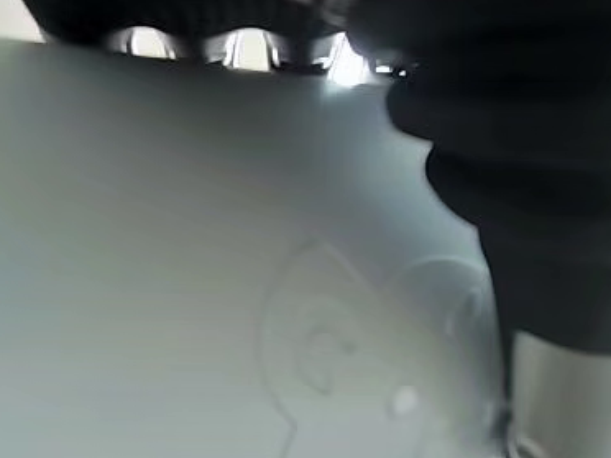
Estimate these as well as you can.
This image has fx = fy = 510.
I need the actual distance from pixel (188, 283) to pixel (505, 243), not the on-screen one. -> 43 mm
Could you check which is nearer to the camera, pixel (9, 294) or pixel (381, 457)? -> pixel (9, 294)
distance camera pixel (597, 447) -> 79 mm
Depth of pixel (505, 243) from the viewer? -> 68 mm
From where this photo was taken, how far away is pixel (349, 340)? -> 79 mm
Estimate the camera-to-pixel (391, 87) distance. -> 70 mm
